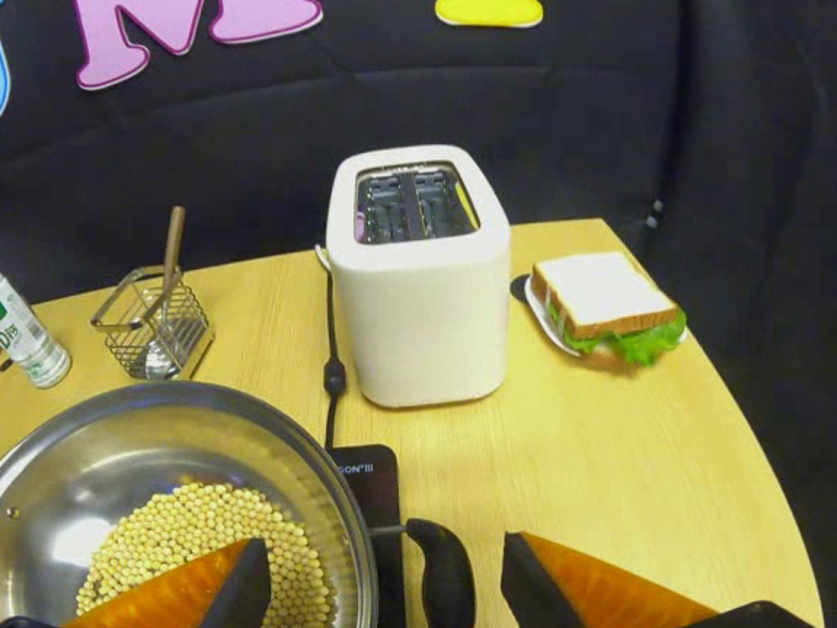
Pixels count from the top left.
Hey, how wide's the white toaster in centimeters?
11.3 cm
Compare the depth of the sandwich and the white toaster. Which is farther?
The sandwich
